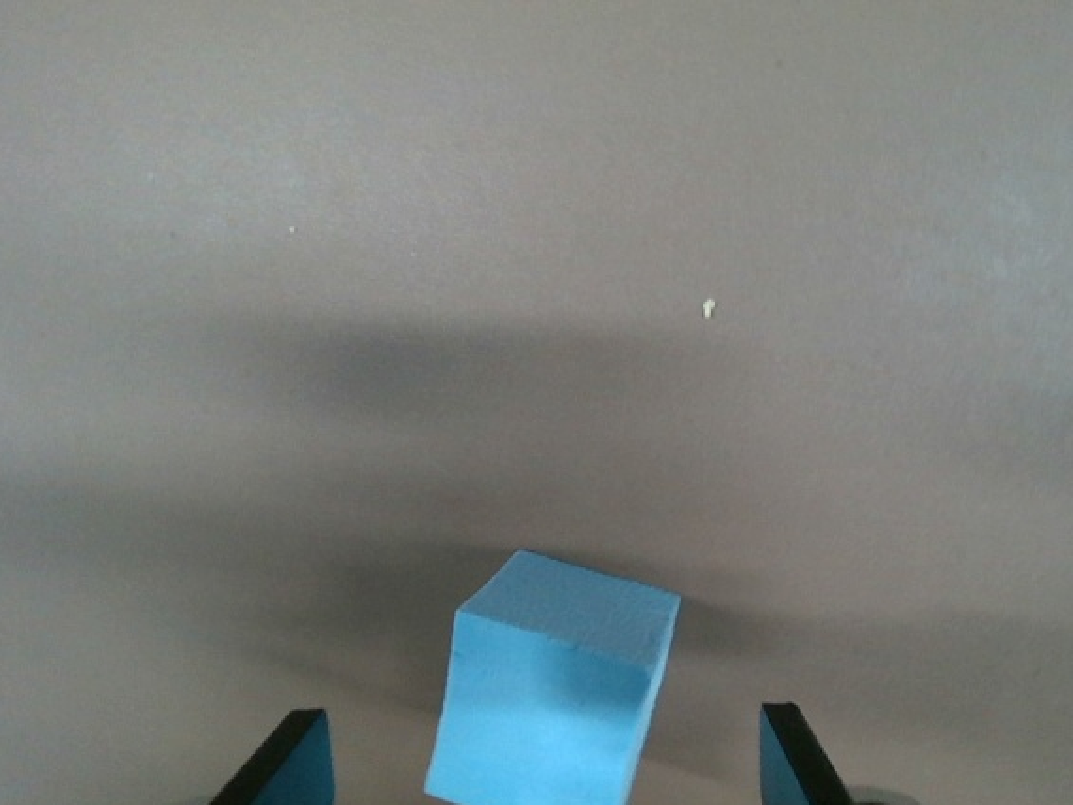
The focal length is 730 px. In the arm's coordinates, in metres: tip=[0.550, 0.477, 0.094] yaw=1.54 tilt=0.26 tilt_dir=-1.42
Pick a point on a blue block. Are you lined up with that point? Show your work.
Blue block: pixel (559, 645)
Going straight down, the gripper lands at: (586, 656)
Gap right in the image ≈ -0.007 m
Gap up in the image ≈ 0.003 m
Image right, in the arm's axes = (cos(yaw), sin(yaw)) = (cos(1.54), sin(1.54)) = (0.031, 1.000)
Image up, in the arm's axes = (-sin(yaw), cos(yaw)) = (-1.000, 0.031)
Move = gap right * image right + gap up * image up = -0.007 * (0.031, 1.000) + 0.003 * (-1.000, 0.031) = (-0.003, -0.007) m
Goal = tip + move = (0.550, 0.477) + (-0.003, -0.007) = (0.547, 0.470) m
Distance to move = sqrt((-0.003)^2 + (-0.007)^2) = 0.008 m
Lined up (within 0.02 m)? 0.008 < 0.02, so yes
